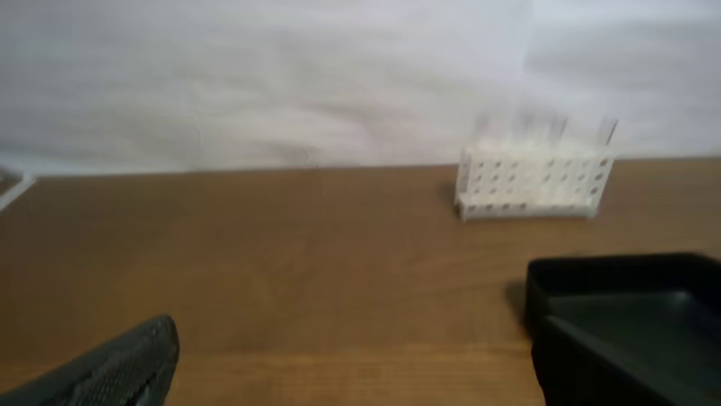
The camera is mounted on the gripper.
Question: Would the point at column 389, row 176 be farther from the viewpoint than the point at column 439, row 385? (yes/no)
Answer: Yes.

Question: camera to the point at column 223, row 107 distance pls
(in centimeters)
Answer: 58.7 centimetres.

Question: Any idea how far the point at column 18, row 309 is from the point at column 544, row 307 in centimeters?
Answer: 49.5 centimetres.

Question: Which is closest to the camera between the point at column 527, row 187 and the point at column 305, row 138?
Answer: The point at column 527, row 187.

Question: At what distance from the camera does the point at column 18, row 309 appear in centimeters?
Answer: 35.9 centimetres.

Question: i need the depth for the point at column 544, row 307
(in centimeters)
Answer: 30.3 centimetres.

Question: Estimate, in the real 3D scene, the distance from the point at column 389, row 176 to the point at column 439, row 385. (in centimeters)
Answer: 37.7 centimetres.

